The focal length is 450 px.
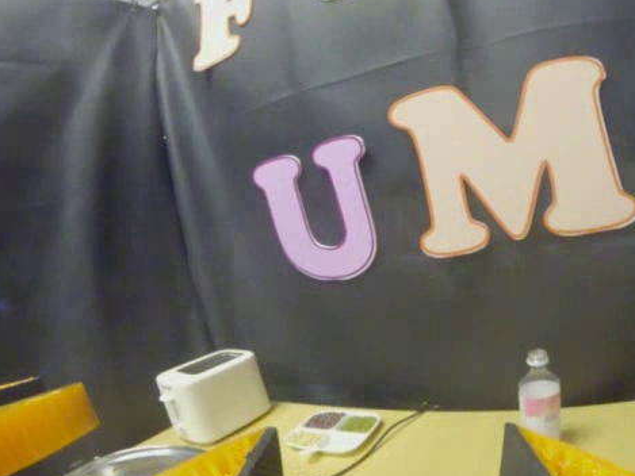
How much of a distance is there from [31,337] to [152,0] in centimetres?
115.2

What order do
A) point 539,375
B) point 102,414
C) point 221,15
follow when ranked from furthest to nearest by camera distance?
point 221,15 → point 102,414 → point 539,375

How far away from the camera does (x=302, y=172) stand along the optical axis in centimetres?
84.6

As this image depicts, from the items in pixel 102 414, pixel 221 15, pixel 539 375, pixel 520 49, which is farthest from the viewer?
pixel 221 15

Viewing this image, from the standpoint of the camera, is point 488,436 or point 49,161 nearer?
point 488,436

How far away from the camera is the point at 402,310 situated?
770 mm

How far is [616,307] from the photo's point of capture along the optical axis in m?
0.560

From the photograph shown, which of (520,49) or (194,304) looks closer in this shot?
(520,49)

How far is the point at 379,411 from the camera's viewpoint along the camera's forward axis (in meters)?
0.770

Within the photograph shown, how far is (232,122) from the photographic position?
0.943 meters

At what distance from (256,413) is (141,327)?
35.1 cm

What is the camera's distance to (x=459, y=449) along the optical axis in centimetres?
58.0

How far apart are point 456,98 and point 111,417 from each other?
1005mm

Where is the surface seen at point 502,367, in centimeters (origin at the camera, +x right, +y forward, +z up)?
(32.1, 68.2, -26.0)

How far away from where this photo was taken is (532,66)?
57.2 centimetres

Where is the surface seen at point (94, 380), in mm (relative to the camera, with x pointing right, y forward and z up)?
(-509, 823, -342)

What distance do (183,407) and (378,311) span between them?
42.0cm

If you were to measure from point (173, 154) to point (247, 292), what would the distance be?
1.475 feet

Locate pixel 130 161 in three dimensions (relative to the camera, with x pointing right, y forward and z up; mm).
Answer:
(-478, 1014, 219)

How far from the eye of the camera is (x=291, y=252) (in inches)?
35.11

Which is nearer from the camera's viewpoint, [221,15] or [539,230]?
[539,230]

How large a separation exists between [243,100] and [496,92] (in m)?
0.550

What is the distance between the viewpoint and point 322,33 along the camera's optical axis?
785 millimetres
